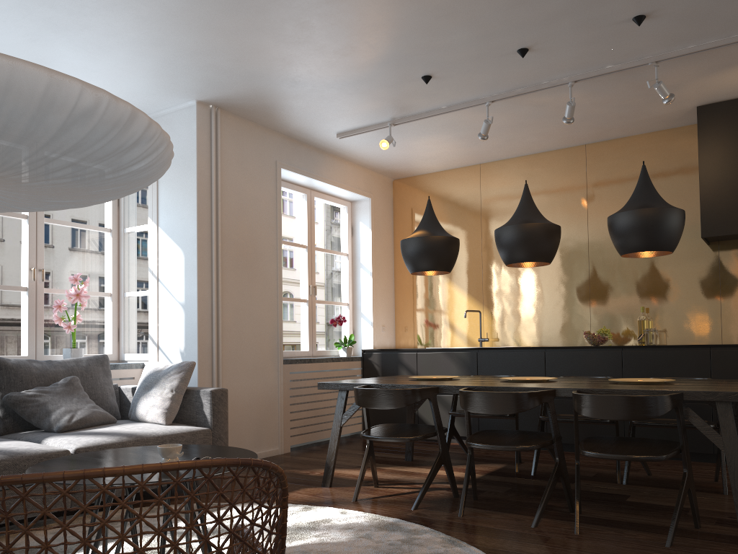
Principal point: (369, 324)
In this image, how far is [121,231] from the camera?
17.4ft

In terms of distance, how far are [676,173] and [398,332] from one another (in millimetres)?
3144

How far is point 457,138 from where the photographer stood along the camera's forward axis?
228 inches

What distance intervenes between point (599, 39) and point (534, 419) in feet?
9.91

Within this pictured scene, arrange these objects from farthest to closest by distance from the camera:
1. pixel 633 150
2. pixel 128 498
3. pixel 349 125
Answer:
pixel 633 150 > pixel 349 125 > pixel 128 498

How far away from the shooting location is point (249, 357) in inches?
205

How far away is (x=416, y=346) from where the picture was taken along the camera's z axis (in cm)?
698

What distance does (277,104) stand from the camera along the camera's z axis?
194 inches

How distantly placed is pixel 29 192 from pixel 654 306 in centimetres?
508

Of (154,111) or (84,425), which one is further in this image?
(154,111)

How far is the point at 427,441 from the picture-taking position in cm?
607

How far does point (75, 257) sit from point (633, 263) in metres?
51.0

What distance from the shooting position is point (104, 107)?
1.81 metres

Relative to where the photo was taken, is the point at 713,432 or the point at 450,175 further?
the point at 450,175

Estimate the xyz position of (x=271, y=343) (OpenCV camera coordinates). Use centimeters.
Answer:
(-83, 16, 543)

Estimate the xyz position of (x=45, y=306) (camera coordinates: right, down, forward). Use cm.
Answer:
(-2464, -143, 4859)

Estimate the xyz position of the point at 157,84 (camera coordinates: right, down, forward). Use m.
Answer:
(-1.50, -1.70, 4.51)

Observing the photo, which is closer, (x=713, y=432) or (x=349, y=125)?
(x=713, y=432)

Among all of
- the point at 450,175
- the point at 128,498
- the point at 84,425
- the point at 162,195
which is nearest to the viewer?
the point at 128,498

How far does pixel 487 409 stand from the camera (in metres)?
3.26

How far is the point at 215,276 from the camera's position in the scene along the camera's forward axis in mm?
4873

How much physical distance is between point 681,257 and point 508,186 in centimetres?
178

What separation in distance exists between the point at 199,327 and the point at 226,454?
7.63 feet
